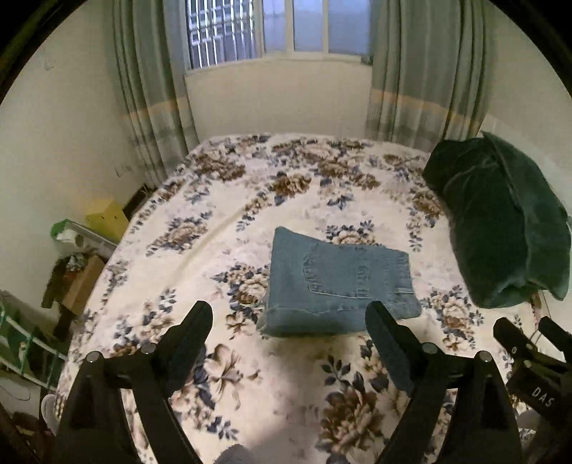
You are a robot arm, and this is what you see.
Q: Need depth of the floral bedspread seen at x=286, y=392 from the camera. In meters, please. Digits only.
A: 0.349
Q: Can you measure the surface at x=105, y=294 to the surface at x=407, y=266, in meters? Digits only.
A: 0.843
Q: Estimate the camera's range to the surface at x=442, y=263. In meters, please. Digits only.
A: 0.538
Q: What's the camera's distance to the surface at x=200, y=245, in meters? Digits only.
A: 0.601
